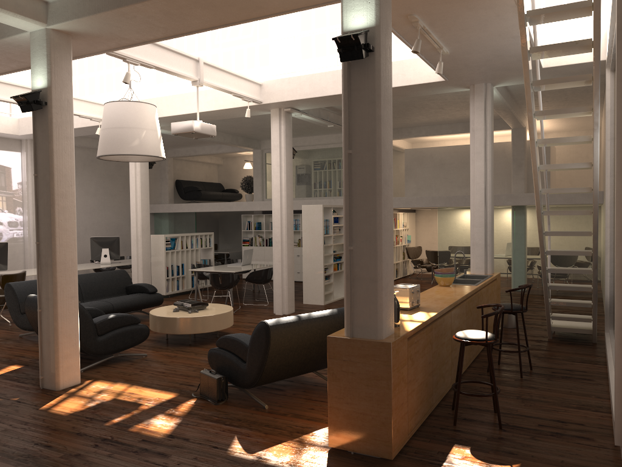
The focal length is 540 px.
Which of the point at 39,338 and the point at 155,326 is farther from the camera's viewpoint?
the point at 155,326

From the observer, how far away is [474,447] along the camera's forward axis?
5514mm

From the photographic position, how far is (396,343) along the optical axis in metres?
5.27

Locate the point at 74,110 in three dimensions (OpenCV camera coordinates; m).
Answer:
(-5.94, -3.07, 13.52)

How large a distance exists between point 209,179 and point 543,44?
742 inches

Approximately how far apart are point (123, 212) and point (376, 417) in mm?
18161

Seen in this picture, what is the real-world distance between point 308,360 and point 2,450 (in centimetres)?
353

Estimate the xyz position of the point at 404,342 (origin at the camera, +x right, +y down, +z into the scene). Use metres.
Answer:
(0.96, 1.11, 5.51)

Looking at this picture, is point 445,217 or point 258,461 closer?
point 258,461

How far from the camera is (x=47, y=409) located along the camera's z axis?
678 centimetres

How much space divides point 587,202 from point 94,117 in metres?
13.5

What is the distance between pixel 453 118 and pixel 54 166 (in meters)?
12.2

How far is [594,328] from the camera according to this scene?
958 cm

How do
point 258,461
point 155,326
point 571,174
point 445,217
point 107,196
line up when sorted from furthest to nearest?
point 107,196 > point 571,174 > point 445,217 > point 155,326 > point 258,461

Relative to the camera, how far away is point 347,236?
17.6 ft

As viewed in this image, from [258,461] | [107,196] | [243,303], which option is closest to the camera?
[258,461]

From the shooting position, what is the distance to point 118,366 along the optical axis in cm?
873

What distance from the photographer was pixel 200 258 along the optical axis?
17.4 metres

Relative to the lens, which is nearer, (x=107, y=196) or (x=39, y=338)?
(x=39, y=338)

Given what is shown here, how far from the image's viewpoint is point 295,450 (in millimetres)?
5483

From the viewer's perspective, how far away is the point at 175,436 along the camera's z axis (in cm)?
589

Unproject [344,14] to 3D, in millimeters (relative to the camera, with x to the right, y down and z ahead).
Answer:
(332, -2156, 5303)

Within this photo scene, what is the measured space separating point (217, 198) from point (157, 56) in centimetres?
1489
